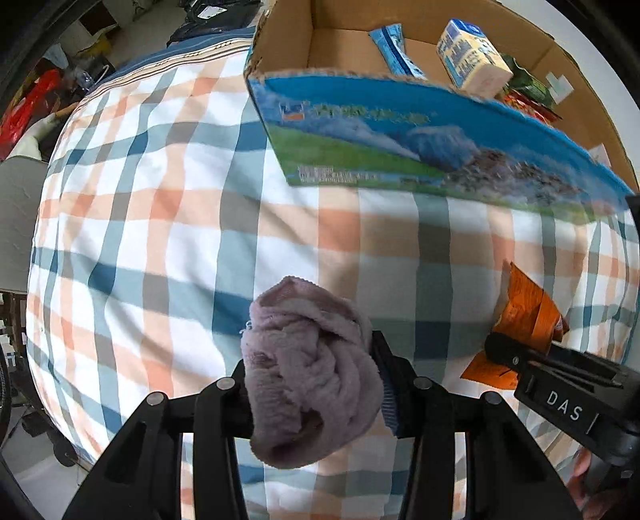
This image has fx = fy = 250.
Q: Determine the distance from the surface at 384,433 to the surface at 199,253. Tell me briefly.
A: The straight-line distance between the surface at 384,433 and the surface at 199,253 is 23.8 centimetres.
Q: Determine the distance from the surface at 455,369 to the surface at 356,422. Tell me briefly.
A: The straight-line distance between the surface at 455,369 and the surface at 356,422 is 18.7 centimetres.
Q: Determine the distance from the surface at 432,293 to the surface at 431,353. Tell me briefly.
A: The straight-line distance between the surface at 432,293 and the surface at 431,353 is 5.6 centimetres.
